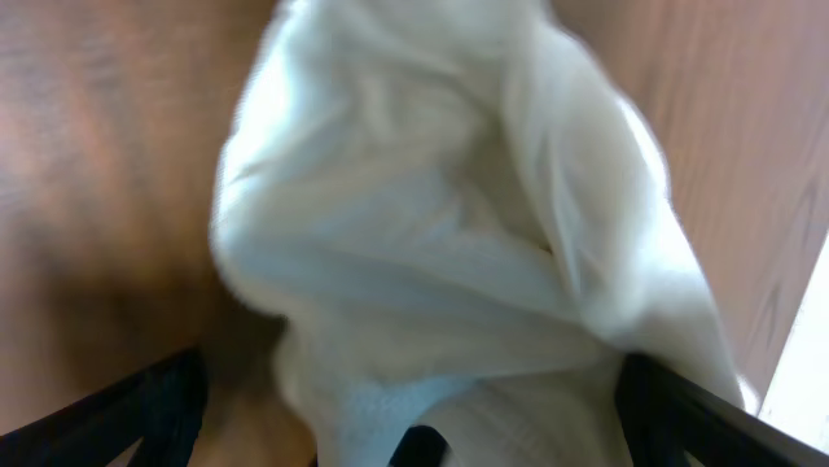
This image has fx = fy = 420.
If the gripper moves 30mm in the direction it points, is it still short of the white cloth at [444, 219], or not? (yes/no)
No.
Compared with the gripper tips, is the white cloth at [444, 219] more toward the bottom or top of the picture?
The white cloth at [444, 219] is nearer the top of the picture than the gripper tips.
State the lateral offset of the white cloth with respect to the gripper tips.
Compared with the fingertips, the white cloth sits off to the side by 8mm to the right.
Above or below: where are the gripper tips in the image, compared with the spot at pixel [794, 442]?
The gripper tips appear above the spot at pixel [794, 442] in the image.
